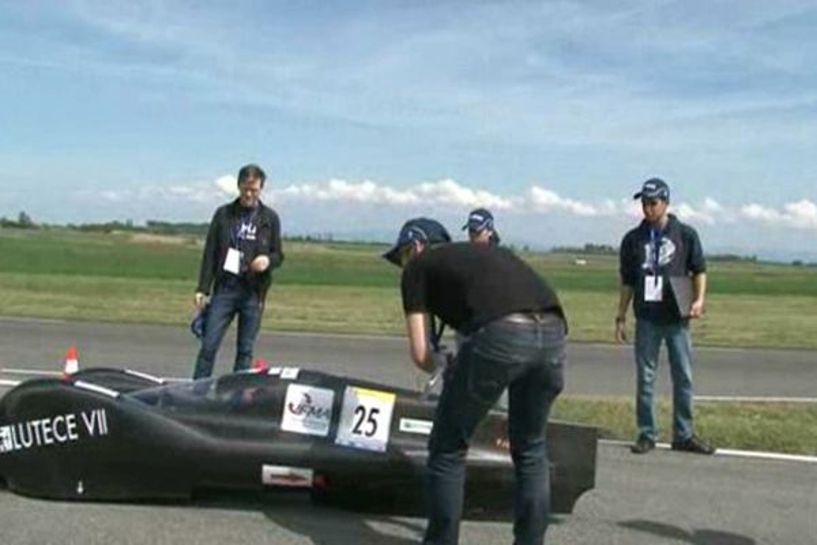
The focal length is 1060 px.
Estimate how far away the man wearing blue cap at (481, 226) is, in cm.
528.1
